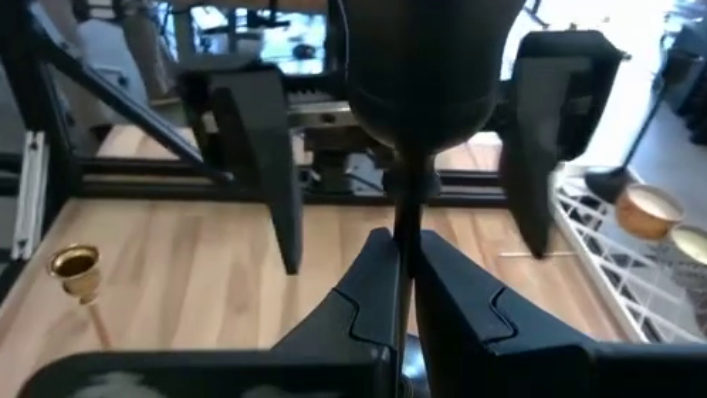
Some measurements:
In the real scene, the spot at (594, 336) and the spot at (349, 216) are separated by 35 centimetres, point to point.
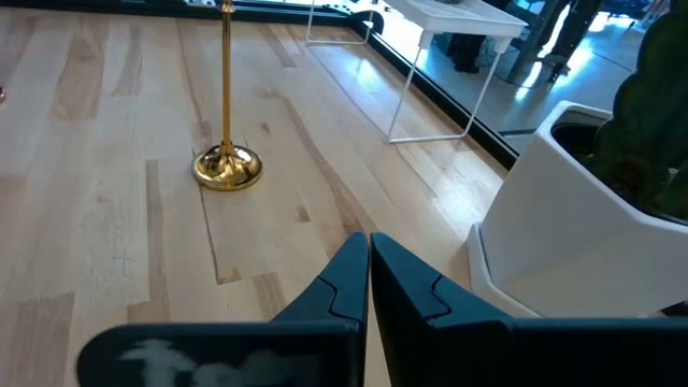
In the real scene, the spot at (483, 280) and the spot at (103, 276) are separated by 29 centimetres, point to point.
